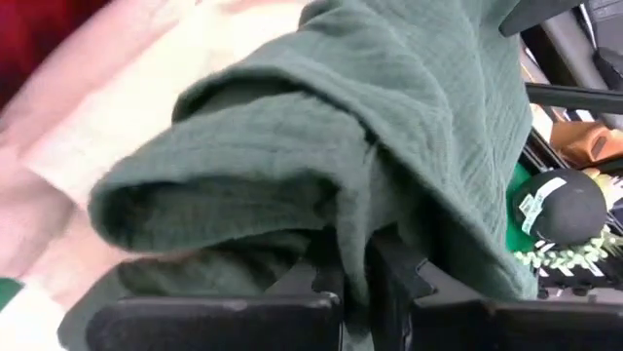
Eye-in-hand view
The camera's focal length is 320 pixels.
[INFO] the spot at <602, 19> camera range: 60.8cm
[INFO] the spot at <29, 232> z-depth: 15.4cm
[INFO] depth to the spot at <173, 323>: 3.6cm
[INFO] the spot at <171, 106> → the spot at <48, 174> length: 6.3cm
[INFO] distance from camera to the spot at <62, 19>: 18.9cm
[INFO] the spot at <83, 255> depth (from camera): 16.5cm
